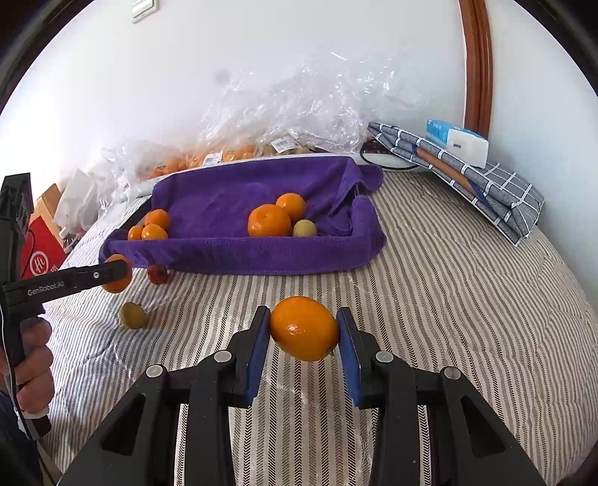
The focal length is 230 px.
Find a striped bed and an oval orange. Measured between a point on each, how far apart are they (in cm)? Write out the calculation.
Striped bed: pixel (467, 299), depth ≈ 16.4 cm
Oval orange: pixel (305, 328), depth ≈ 10.2 cm
Gap across the image ≈ 14.6 cm
Depth gap = 16.4 - 10.2 = 6.2 cm
Total distance = √(gap across the image² + depth gap²) = √(14.6² + 6.2²) = 15.9 cm
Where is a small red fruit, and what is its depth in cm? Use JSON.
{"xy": [157, 274], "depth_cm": 20.8}
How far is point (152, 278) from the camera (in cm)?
20.5
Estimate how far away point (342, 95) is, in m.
0.321
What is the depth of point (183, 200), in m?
0.354
